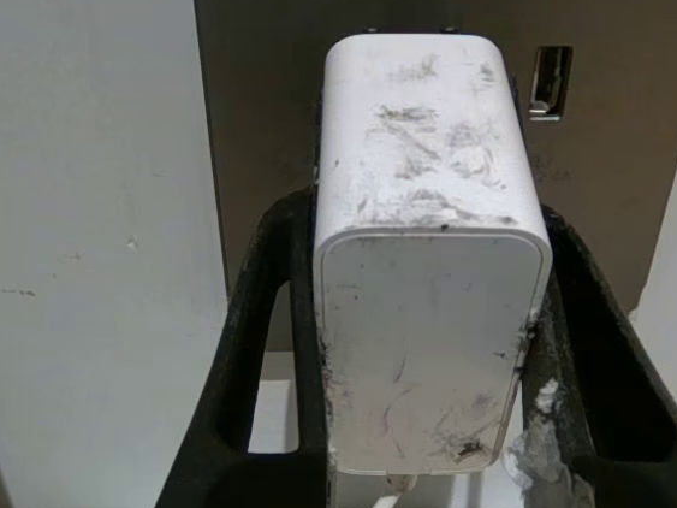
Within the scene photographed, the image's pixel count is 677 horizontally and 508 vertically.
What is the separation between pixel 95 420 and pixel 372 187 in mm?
132

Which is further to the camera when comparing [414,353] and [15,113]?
[15,113]

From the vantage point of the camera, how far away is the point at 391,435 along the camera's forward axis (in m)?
0.121

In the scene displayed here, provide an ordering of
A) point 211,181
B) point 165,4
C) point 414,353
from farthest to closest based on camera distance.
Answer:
point 211,181, point 165,4, point 414,353

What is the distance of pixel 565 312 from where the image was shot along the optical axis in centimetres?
10.7

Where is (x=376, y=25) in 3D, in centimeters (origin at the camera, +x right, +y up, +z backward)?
(0.7, 3.8, -13.2)

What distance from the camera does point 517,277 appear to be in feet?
0.339

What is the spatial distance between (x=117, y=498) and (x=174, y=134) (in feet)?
0.393

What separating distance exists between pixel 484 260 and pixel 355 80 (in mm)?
37

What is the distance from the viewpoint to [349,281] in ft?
0.341

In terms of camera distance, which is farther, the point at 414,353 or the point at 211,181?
the point at 211,181

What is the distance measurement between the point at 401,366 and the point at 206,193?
0.068 meters

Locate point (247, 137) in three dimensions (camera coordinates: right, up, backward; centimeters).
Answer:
(-1.7, 2.1, -14.4)

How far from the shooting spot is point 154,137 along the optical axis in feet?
0.509

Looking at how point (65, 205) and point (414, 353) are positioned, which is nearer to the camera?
point (414, 353)

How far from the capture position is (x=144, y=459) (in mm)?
212

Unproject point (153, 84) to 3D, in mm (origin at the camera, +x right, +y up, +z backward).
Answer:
(-35, 32, -148)

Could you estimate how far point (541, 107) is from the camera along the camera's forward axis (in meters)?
0.142

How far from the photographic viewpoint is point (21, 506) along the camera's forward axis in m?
0.224

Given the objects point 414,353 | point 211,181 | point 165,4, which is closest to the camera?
point 414,353

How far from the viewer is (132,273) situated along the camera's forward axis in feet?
0.574

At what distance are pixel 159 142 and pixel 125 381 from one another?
0.226 ft
